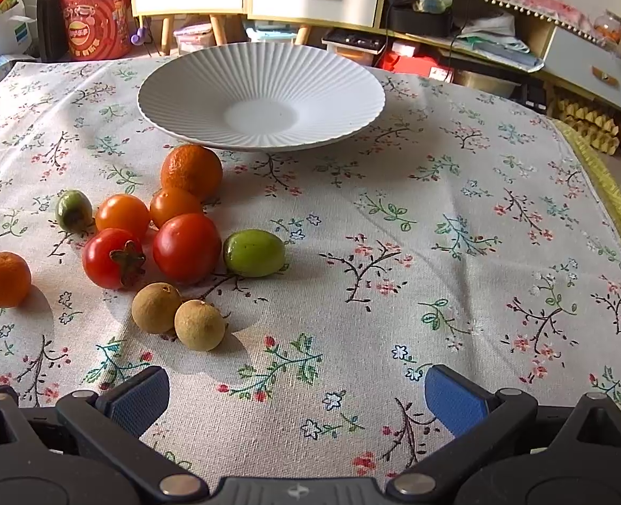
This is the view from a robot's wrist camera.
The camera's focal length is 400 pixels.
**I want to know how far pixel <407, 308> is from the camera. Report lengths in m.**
0.218 metres

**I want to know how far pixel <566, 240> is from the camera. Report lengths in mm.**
268 millimetres

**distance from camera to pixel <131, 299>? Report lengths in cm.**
20.6 centimetres

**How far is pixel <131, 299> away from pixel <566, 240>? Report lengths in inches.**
12.3 inches

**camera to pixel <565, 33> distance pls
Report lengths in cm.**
87.5 centimetres

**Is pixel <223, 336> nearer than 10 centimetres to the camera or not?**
no

